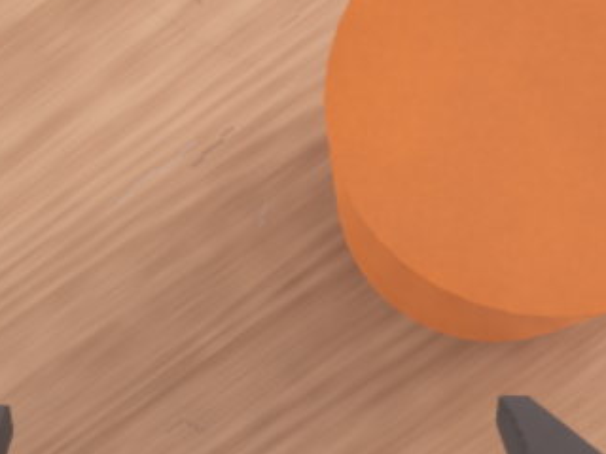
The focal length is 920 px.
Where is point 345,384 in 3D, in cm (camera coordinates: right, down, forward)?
(0.7, 2.5, 14.5)

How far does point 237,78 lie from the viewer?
15.5cm

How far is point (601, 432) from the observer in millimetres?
141

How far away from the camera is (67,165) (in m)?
0.15

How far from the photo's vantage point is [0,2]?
0.527ft

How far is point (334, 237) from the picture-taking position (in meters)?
0.15

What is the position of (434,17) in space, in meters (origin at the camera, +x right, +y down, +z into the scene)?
(0.014, -0.023, 0.105)

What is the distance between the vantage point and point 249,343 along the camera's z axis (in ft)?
0.48

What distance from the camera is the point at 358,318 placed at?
0.482ft

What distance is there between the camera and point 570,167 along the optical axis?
101 mm
